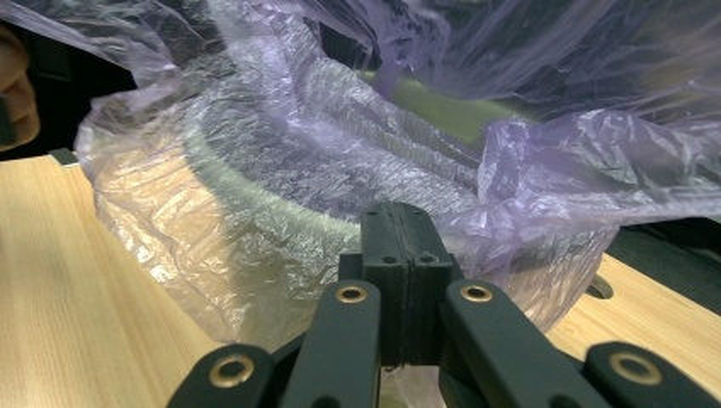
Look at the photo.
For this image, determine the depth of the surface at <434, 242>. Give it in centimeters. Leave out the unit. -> 8.7
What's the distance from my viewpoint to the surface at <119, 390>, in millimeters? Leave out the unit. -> 253
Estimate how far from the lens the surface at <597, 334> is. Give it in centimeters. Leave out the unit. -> 36.6
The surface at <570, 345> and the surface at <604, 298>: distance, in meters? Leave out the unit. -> 0.104
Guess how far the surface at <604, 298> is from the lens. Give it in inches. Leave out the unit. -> 16.3
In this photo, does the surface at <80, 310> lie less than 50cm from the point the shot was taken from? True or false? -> True
